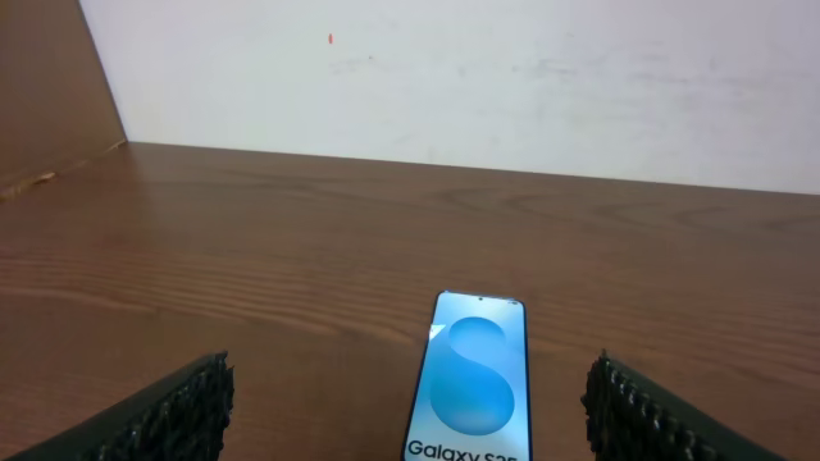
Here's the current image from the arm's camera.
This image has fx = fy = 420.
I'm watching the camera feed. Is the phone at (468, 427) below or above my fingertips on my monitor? below
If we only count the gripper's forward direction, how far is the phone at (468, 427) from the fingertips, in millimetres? 105 millimetres
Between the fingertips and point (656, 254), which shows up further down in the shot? the fingertips
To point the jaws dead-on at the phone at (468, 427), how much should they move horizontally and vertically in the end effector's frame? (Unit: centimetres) 3.4 centimetres to the right, 14.8 centimetres down
